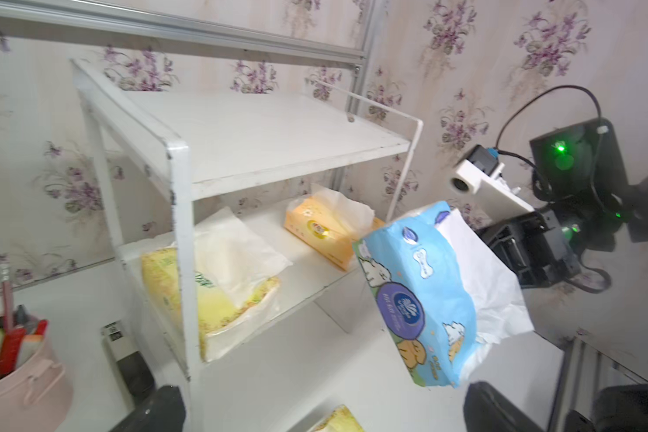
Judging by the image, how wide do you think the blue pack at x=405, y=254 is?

7.2 cm

